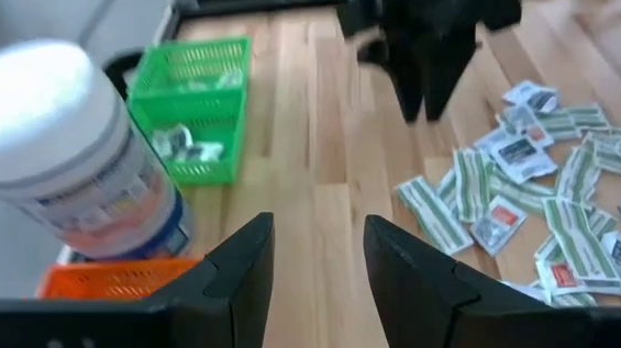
Operator: You're trying to reach the green-and-white strip at (x=446, y=233). Move left or right?
Robot: Should be right.
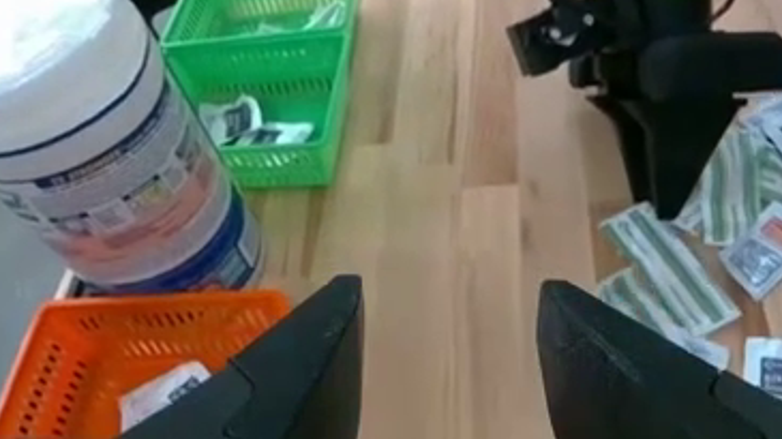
Operator: You're trying to reach the green-and-white strip at (x=703, y=309). Move left or right?
Robot: Should be right.
